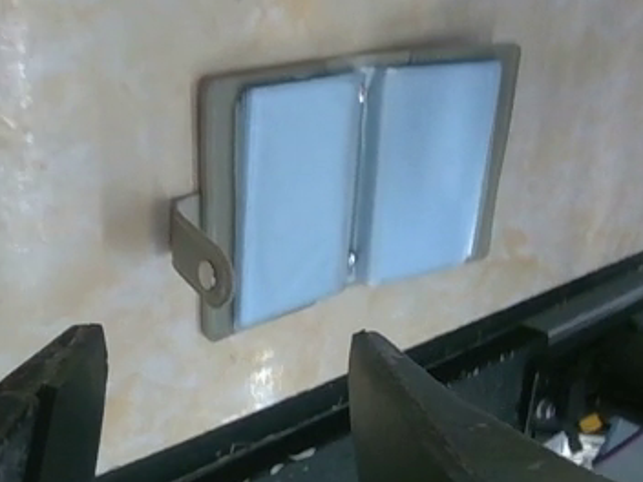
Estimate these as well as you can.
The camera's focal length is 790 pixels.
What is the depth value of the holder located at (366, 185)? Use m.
Somewhere near 0.336 meters.
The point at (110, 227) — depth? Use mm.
Somewhere near 264 millimeters.
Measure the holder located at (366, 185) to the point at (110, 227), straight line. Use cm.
Just about 11.6 centimeters.
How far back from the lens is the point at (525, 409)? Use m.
The camera is 0.524 meters from the point at (525, 409).
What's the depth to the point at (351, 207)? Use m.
Close to 0.333 meters.
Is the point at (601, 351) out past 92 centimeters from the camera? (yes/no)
No
